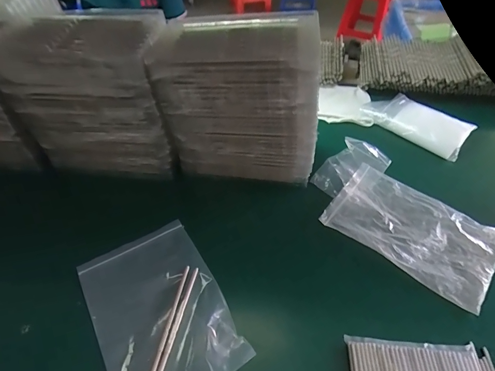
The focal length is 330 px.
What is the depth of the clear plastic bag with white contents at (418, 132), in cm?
82.6
